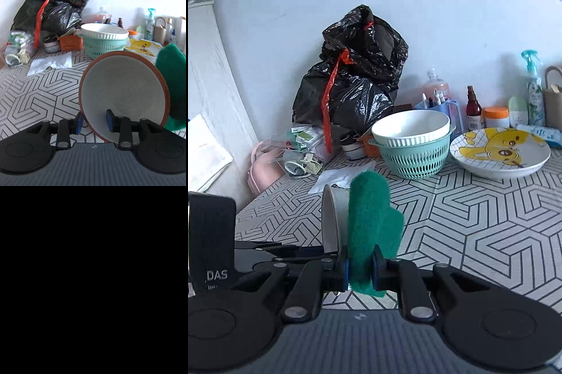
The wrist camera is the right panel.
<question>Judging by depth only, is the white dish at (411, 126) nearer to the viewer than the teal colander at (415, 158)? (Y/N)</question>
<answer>N</answer>
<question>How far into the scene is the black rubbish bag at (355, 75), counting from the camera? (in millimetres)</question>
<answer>approximately 491 mm</answer>
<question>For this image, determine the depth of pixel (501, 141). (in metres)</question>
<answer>approximately 0.401 m</answer>
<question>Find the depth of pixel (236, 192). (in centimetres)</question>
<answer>approximately 80.9 cm</answer>
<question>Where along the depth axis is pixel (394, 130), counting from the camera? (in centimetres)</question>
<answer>approximately 41.2 cm</answer>
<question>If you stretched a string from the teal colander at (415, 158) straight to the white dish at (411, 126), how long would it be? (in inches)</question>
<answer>approximately 4.5 in</answer>
